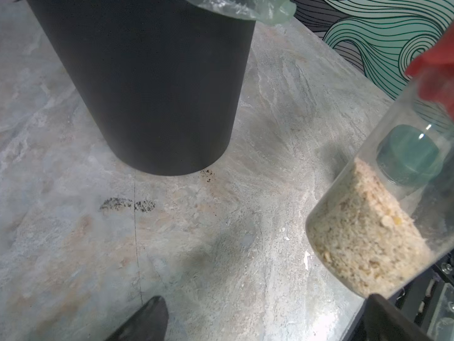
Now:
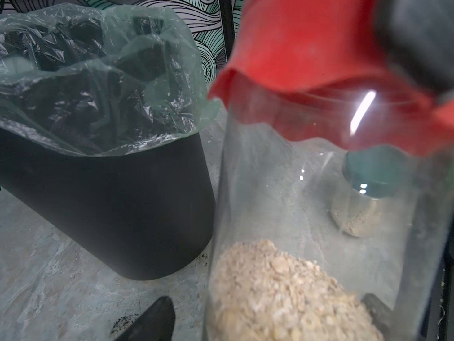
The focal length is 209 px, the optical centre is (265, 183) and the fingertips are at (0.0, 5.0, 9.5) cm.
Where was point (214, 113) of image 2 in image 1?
[291, 13]
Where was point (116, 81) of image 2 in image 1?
out of view
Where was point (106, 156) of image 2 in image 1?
out of view
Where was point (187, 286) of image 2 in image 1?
[186, 193]
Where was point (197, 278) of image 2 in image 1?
[198, 190]
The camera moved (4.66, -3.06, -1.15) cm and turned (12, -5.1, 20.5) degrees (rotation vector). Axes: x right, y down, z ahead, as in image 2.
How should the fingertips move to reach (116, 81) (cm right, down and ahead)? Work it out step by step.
In image 1: out of view, so can't triangulate
Depth by eye ≈ 13.0 cm
Right of the camera ≈ -9.3 cm
Down from the camera ≈ -6.0 cm
From the fingertips = (right, down, depth) - fingertips = (-9.3, -6.0, 13.0) - (0.0, 5.0, 9.5) = (-9.3, -11.0, 3.5) cm
Is that point where the fingertips would close? no
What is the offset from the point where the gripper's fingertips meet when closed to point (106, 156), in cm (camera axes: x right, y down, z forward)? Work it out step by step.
In image 1: out of view, so can't triangulate
Depth by eye ≈ 14.7 cm
Right of the camera = (x - centre x) · depth / focal length = (106 - 265) · 14.7 / 209 = -11.2 cm
Down from the camera = (y - centre y) · depth / focal length = (156 - 183) · 14.7 / 209 = -1.9 cm
From the fingertips = (right, down, depth) - fingertips = (-11.2, -1.9, 14.7) - (0.0, 5.0, 9.5) = (-11.2, -6.9, 5.2) cm
Is that point where the fingertips would close? no
